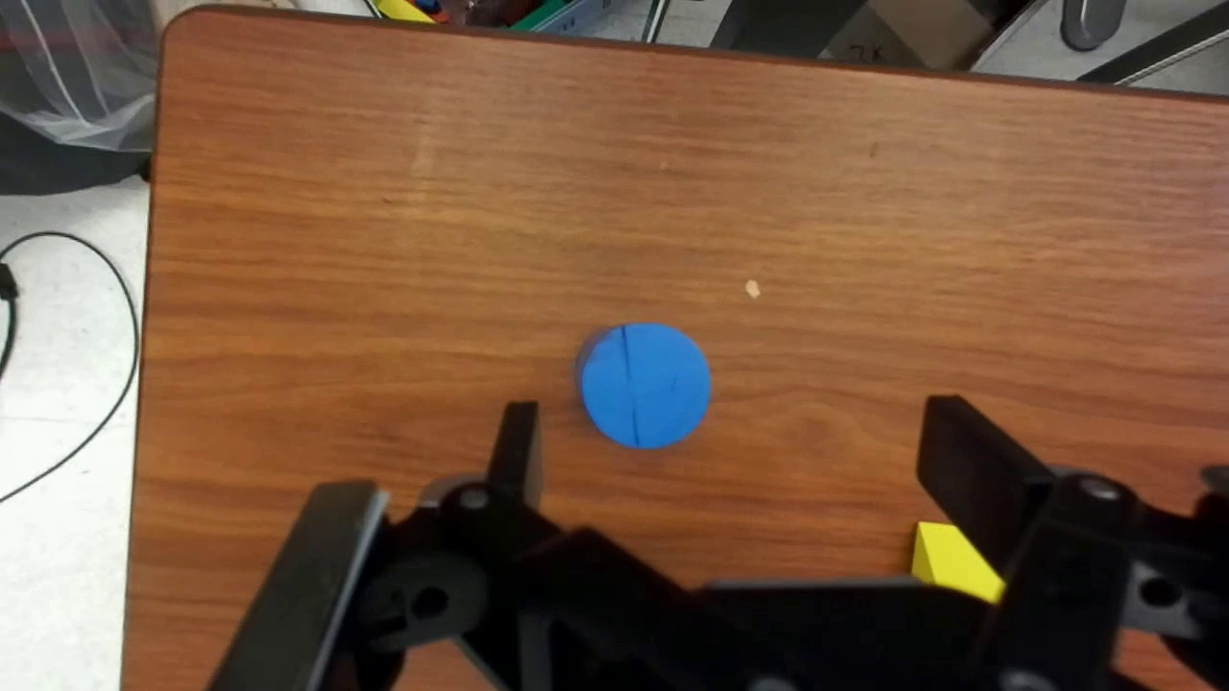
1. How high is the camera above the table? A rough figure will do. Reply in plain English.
The camera is 235 millimetres above the table.
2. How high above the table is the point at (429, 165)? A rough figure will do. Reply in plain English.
Measured up from the table, the point at (429, 165) is at 0 millimetres.
